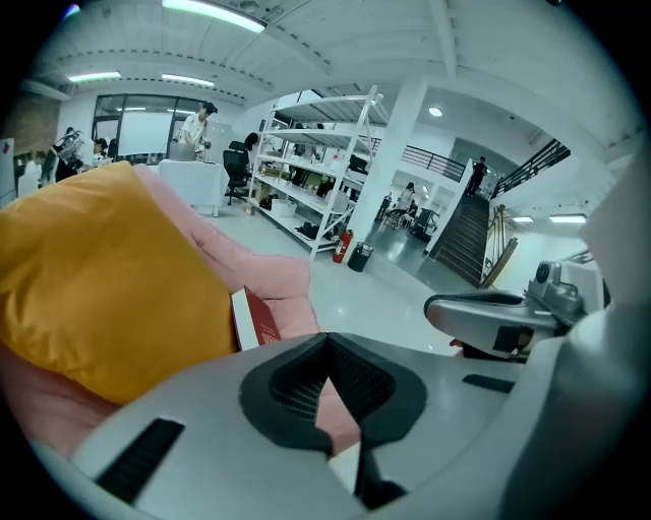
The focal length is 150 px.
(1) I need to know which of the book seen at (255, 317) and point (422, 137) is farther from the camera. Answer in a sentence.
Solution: Between the book seen at (255, 317) and point (422, 137), the one lying at greater depth is point (422, 137).
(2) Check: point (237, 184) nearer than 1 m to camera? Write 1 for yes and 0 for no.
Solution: 0
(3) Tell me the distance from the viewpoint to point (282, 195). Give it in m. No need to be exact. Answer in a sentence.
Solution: The estimated depth of point (282, 195) from the camera is 2.53 m.
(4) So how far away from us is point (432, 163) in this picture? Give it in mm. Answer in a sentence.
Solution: Point (432, 163) has a depth from the camera of 5318 mm.
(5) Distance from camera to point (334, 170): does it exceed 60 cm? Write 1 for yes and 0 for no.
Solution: 1
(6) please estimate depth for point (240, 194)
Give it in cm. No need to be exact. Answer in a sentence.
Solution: The distance between the lens and point (240, 194) is 292 cm.
